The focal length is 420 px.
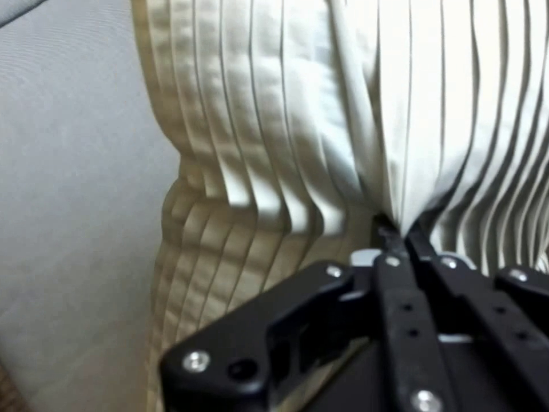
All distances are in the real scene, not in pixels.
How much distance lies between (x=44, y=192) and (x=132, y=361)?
0.217 metres

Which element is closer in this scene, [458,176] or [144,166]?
[458,176]

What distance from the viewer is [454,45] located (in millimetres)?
146

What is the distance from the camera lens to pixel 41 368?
48.3cm

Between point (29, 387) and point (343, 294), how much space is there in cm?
50.6

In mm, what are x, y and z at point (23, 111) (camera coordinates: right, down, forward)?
(-299, -114, 534)

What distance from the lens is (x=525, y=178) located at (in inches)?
6.37

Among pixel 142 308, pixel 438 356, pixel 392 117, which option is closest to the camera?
pixel 438 356

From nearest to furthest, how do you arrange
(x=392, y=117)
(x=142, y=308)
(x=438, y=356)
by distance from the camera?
(x=438, y=356)
(x=392, y=117)
(x=142, y=308)

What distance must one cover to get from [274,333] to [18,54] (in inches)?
23.55

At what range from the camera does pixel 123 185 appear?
1.637 feet

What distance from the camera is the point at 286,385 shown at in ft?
0.342

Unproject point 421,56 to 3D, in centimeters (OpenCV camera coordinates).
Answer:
(5.2, -5.3, 14.5)

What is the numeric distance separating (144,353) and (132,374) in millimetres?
24

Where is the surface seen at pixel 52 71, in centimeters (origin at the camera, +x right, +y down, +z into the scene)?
(-26.8, -16.4, 53.9)

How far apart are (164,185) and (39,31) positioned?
268 mm

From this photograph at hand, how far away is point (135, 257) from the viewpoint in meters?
0.479

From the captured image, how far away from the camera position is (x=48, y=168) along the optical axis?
1.681 feet

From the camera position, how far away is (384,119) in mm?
143

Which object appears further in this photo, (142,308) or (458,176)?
(142,308)

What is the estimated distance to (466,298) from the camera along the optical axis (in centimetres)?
9.8

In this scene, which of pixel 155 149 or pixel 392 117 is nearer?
pixel 392 117

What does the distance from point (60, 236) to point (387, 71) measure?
17.90 inches
